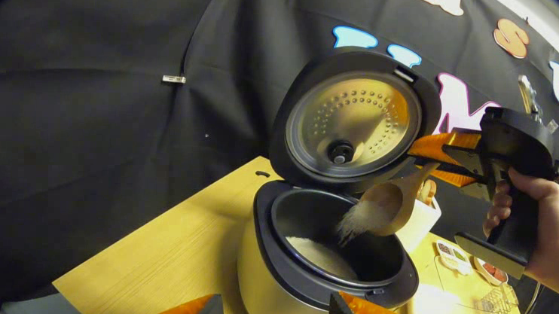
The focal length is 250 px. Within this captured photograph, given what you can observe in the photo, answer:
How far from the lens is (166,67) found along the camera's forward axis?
28.85 inches

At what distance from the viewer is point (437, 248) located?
0.609m

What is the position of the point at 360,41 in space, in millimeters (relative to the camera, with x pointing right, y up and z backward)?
(284, 478, -738)

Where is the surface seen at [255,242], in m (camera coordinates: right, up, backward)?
(-0.027, -0.105, -0.247)

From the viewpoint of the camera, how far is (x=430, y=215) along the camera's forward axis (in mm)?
505

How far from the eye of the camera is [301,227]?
38.9 centimetres

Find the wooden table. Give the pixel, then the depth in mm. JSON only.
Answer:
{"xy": [157, 265], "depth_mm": 293}

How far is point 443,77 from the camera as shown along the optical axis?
2.263ft

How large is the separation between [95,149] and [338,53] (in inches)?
27.79

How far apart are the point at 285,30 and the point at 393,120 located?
2.184 feet

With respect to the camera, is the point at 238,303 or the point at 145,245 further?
the point at 145,245

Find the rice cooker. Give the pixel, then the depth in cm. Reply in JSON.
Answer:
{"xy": [315, 273], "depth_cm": 20.5}

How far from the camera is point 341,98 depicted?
30.4cm

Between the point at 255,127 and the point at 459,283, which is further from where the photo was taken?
the point at 255,127

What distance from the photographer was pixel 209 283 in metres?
0.299

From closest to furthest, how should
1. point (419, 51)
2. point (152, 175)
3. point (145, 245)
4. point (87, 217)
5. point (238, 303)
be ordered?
point (238, 303)
point (145, 245)
point (87, 217)
point (419, 51)
point (152, 175)

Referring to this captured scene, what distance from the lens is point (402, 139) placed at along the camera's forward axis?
0.349m

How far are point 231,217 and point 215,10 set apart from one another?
2.841ft

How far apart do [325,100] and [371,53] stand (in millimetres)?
95

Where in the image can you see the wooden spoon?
[390, 207]
